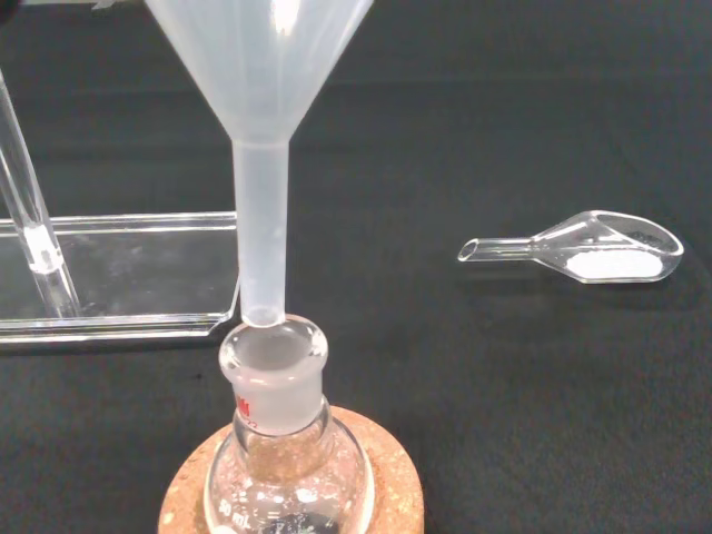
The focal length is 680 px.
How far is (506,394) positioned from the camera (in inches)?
10.91

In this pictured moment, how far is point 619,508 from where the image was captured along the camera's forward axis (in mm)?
233

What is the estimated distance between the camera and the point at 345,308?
1.066 ft

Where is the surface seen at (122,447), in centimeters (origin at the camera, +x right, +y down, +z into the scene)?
(-9.0, 6.9, 26.1)

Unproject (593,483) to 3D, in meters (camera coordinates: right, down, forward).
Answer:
(0.083, 0.076, 0.242)

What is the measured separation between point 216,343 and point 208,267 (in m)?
0.05

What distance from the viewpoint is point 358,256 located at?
1.186 feet

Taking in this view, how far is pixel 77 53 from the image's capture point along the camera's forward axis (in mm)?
649

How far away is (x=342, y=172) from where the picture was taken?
1.443 feet

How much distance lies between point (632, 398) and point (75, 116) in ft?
1.46

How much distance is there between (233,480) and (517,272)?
0.20m

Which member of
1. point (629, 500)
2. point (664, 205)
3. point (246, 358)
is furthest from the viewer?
point (664, 205)

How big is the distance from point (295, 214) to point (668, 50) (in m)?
0.41

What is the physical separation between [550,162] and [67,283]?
297 millimetres

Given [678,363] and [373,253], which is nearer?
[678,363]

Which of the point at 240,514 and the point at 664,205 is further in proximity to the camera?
the point at 664,205

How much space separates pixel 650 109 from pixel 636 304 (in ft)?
0.80

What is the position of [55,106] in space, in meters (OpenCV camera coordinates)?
(-0.241, -0.129, 0.544)

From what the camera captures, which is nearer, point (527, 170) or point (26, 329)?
point (26, 329)

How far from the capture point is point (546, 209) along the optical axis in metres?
0.39

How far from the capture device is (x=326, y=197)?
41.3 cm

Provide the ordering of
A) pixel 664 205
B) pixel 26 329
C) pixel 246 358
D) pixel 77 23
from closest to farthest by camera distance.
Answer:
pixel 246 358 → pixel 26 329 → pixel 664 205 → pixel 77 23

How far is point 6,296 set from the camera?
33.1cm
